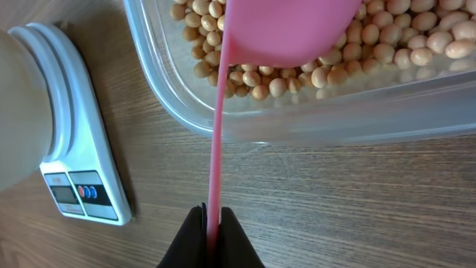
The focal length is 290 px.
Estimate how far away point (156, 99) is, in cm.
22.8
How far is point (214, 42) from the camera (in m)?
0.118
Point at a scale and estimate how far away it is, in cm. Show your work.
Pixel: (78, 169)
Endpoints: (34, 23), (95, 221)
Apparent size = sqrt((95 - 34)**2 + (221 - 23)**2) = 207 px
Real size ~ 21.0 cm
Depth = focal length * real size / apparent size = 290 * 21.0 / 207 = 29.4 cm
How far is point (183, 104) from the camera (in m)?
0.109
